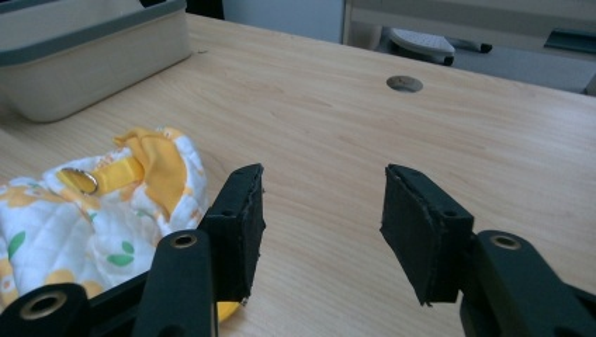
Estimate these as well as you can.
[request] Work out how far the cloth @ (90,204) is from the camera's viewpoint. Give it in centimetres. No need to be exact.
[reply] 17
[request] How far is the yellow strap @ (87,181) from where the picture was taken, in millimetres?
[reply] 201
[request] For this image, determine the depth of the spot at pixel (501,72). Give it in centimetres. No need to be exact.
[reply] 162
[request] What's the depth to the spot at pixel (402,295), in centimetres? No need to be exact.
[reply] 21
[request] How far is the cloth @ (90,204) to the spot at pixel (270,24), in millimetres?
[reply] 1591
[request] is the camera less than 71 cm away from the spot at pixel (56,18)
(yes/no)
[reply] Yes
